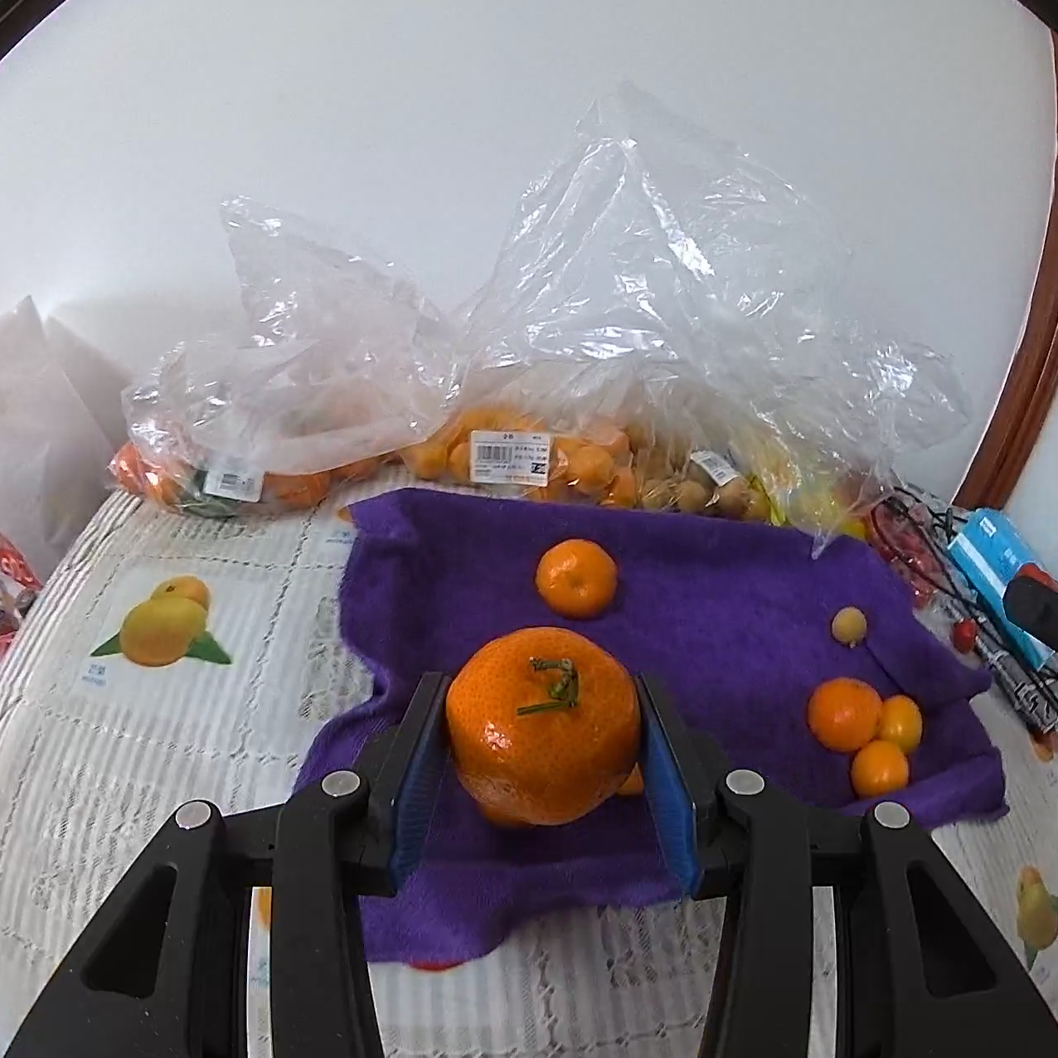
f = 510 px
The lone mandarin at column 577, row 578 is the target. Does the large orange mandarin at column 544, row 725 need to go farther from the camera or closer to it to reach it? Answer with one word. farther
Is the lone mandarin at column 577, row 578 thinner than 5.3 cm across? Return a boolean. true
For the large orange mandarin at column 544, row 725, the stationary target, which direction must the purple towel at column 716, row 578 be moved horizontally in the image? left
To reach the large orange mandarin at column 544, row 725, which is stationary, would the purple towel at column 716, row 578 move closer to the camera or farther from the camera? closer
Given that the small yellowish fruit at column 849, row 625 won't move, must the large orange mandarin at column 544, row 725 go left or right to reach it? right
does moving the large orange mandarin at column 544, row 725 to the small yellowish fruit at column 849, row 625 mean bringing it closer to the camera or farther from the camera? farther
